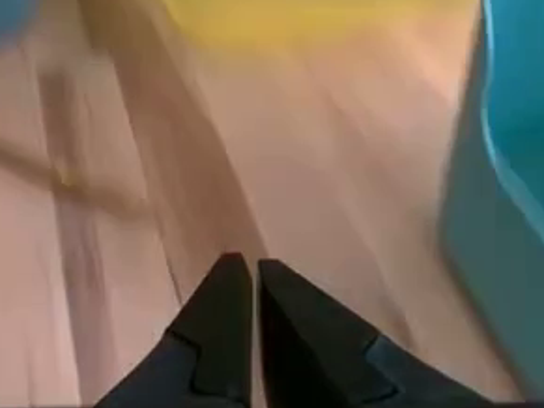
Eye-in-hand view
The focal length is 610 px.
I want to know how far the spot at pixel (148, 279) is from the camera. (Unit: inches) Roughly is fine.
10 in

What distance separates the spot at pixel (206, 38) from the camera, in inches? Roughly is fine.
14 in

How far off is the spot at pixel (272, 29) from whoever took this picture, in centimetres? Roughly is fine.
36 cm

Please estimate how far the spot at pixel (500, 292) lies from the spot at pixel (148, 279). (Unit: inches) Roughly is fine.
5 in

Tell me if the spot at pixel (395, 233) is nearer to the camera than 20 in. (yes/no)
yes

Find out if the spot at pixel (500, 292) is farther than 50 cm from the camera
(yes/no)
no

